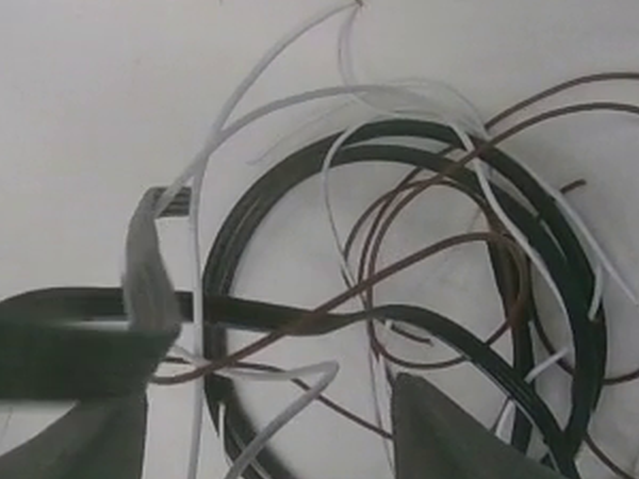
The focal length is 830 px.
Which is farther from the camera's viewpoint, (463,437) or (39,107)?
(39,107)

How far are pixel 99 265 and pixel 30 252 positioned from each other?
0.047 meters

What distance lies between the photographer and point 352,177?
0.306 m

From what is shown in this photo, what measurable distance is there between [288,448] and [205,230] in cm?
9.4

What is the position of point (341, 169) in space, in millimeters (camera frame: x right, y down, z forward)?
(8, -25, 309)

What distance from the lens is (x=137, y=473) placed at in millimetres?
134

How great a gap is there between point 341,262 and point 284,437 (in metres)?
0.069

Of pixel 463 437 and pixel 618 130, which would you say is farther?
pixel 618 130

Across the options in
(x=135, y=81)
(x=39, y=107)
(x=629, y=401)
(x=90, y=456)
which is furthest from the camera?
(x=39, y=107)

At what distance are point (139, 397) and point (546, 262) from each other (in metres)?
0.160

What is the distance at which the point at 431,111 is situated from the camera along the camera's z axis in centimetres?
29.3

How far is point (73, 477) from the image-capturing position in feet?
0.306

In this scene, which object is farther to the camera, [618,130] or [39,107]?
[39,107]

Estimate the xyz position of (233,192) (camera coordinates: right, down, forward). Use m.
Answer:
(-0.035, -0.018, 0.333)

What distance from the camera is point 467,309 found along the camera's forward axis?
0.911 feet

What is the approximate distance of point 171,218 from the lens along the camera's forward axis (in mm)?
349

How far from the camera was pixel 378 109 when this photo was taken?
0.304m

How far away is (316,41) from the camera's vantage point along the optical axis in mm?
321

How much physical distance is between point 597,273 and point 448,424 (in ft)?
0.512

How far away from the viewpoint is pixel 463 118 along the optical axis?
0.287m

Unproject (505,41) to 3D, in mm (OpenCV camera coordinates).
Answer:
(61, -65, 283)

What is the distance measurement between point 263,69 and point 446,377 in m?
0.141

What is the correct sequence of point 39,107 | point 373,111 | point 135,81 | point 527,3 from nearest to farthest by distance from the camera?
point 527,3 < point 373,111 < point 135,81 < point 39,107
